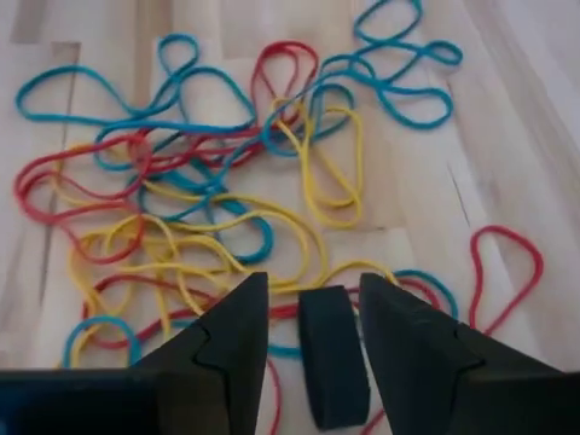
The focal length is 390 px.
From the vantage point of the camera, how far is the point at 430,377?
67 mm

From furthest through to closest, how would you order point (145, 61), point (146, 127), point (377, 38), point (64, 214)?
point (377, 38) → point (145, 61) → point (146, 127) → point (64, 214)

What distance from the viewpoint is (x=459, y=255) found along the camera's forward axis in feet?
0.643

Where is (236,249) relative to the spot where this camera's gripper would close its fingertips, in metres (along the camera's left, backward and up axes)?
(0.033, -0.077, 0.005)

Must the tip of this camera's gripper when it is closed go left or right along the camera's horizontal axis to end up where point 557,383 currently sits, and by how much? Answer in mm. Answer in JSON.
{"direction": "right", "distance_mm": 21}

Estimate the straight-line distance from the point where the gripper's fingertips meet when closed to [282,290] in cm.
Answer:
7.0

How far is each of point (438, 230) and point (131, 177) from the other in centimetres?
15.9

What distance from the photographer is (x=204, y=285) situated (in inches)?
6.97

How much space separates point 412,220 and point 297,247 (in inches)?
2.43

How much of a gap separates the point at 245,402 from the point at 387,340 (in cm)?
3.3

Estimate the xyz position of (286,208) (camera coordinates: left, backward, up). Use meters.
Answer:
(0.002, -0.197, 0.005)

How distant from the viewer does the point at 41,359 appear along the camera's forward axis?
6.24 inches

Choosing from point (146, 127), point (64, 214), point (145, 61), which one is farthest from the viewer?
point (145, 61)

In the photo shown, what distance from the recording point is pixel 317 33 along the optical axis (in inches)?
10.13

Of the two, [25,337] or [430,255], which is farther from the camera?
[430,255]

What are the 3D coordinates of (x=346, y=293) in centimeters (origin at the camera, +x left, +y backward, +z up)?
(-2.4, -16.7, -3.2)

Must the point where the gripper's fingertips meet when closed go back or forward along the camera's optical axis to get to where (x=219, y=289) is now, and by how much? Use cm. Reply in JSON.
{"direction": "forward", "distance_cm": 6.7}

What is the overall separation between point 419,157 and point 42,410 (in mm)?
214

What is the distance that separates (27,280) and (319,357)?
0.439 feet

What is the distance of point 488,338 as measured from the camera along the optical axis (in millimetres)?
69

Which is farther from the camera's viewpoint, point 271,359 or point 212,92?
point 212,92

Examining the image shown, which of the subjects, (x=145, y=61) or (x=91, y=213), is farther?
(x=145, y=61)

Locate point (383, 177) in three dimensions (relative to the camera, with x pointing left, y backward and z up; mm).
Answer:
(-50, -212, 22)

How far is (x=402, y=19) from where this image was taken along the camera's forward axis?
27.0 centimetres

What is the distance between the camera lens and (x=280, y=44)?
0.815 feet

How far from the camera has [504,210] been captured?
20.9 cm

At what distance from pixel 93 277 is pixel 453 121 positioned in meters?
0.212
